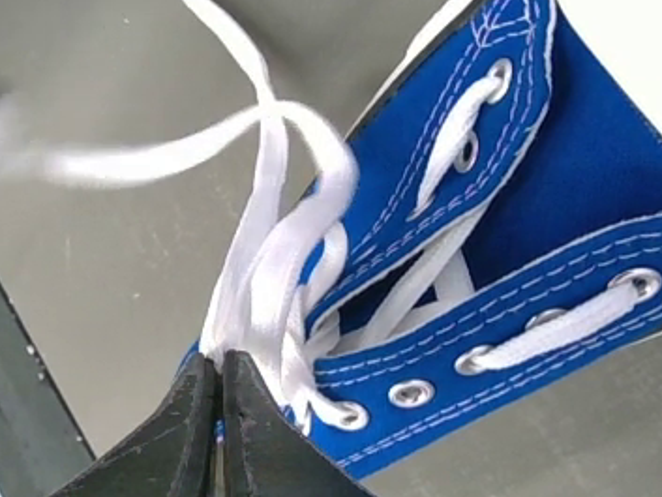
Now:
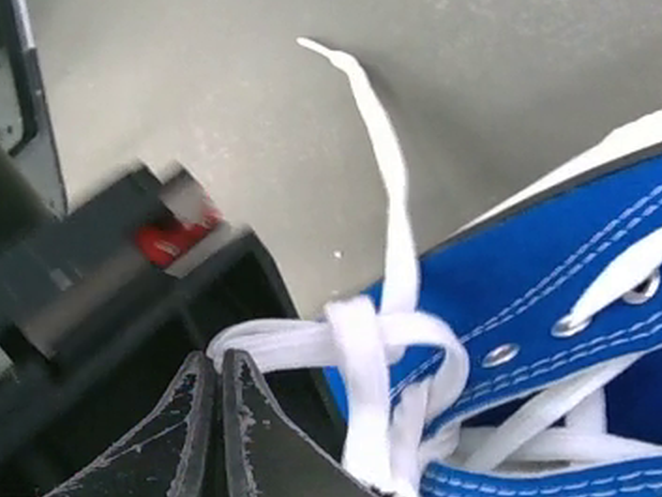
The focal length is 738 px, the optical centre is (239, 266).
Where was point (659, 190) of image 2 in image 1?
[459, 64]
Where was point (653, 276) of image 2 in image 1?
[472, 139]
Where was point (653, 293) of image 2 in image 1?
[476, 155]
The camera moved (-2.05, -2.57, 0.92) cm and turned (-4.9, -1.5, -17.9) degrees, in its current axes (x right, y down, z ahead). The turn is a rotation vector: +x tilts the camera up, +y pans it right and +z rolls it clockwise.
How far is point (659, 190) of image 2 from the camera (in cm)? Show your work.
Same point in image 1: (459, 64)
Lens distortion: small
Corrected for the turn = (459, 64) rotated by (4.9, 1.5, 17.9) degrees = (549, 77)
Disparity in y = 77 − 190 = -113 px
Pixels from centre = 77 − 266 = -189 px
Depth = (focal length × move down − pixels from centre × move ahead) / disparity = (738 × (-2.57) − (-189) × 0.92) / (-113) = (-1896.66 − (-173.88)) / (-113) = -1722.78 / (-113) = 15.2 cm
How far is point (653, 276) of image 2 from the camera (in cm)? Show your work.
Same point in image 1: (472, 139)
Lens distortion: small
Corrected for the turn = (472, 139) rotated by (4.9, 1.5, 17.9) degrees = (535, 156)
Disparity in y = 156 − 276 = -120 px
Pixels from centre = 156 − 266 = -110 px
Depth = (focal length × move down − pixels from centre × move ahead) / disparity = (738 × (-2.57) − (-110) × 0.92) / (-120) = (-1896.66 − (-101.2)) / (-120) = -1795.46 / (-120) = 15.0 cm
